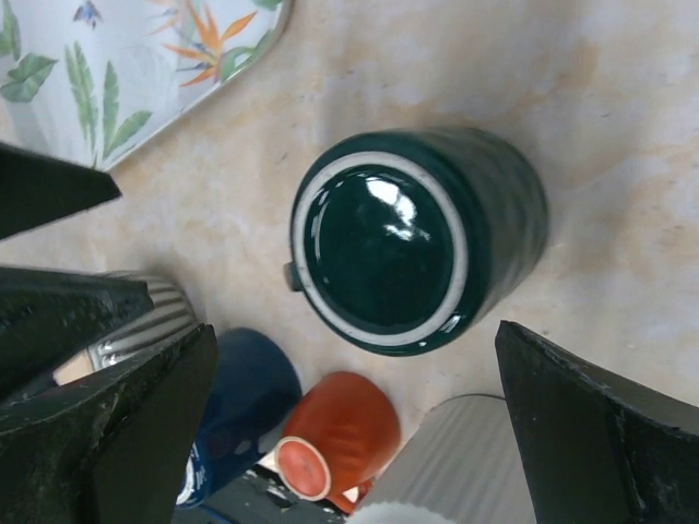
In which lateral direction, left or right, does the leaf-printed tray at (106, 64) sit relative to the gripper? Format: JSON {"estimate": "left"}
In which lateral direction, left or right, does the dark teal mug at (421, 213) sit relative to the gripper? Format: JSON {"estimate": "right"}
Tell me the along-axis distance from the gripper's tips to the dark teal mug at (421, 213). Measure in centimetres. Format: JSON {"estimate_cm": 3.0}
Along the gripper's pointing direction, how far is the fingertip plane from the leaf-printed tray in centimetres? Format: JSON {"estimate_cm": 24.9}
